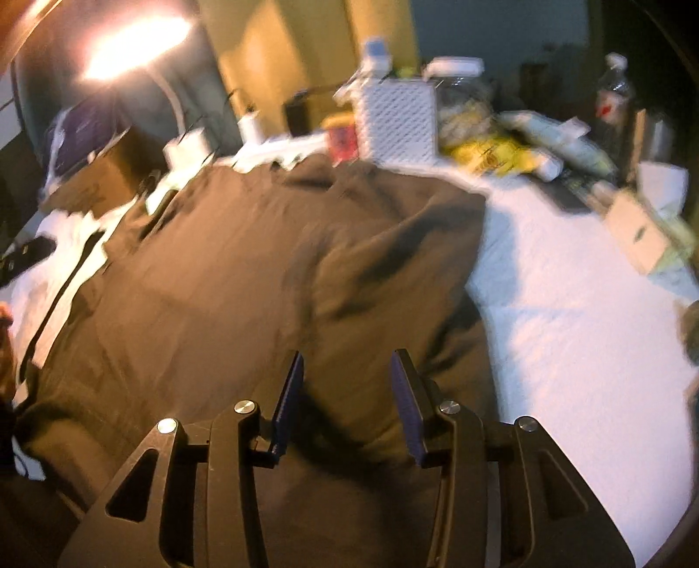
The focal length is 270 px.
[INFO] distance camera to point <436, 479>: 9.9 cm.
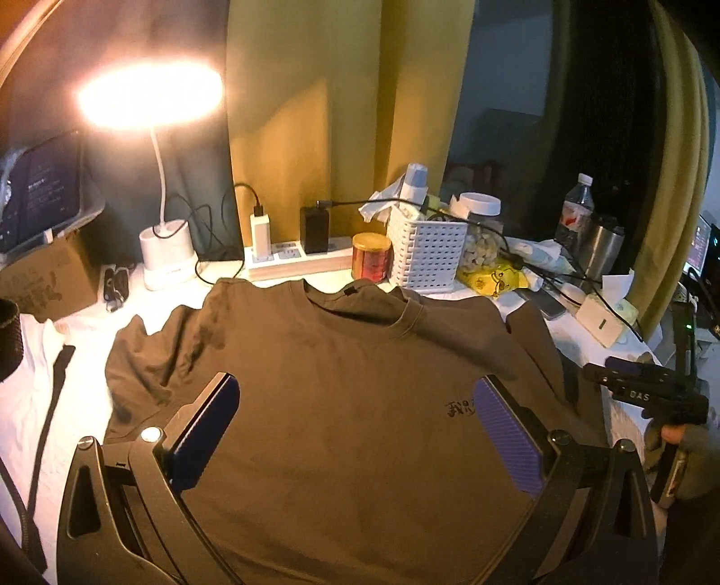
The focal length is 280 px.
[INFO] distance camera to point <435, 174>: 37.3 cm.
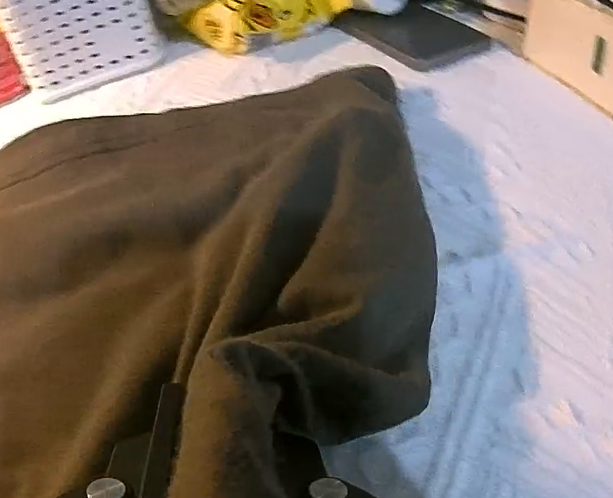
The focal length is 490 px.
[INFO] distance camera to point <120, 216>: 17.5 cm.
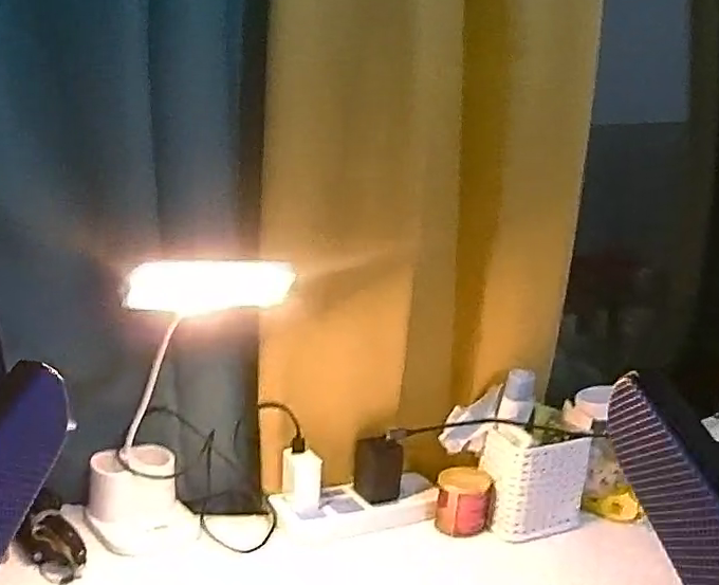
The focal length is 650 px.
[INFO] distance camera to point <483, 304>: 69.2 cm.
